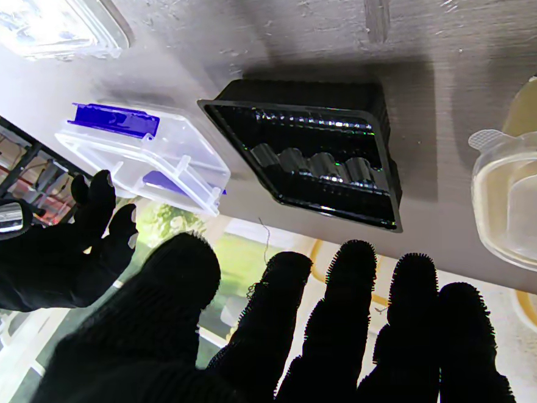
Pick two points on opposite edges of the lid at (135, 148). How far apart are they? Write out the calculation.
Real span ≈ 21.4 cm
Edge pixels: (61, 127), (229, 176)
Span in the image = √((229 - 61)² + (176 - 127)²) = 175 px
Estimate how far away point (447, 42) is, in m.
0.171
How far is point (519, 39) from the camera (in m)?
0.155
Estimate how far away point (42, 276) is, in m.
0.225
